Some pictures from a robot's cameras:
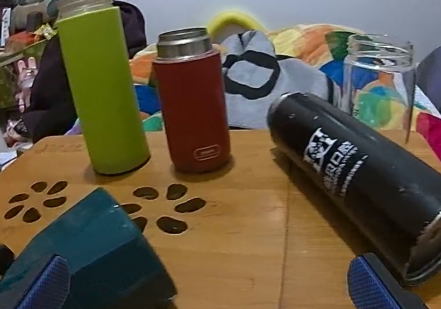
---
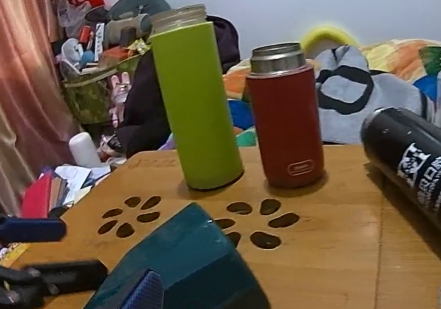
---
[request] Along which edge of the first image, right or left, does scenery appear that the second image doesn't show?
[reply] right
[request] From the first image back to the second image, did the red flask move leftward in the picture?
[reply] no
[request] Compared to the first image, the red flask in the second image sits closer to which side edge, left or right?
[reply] right
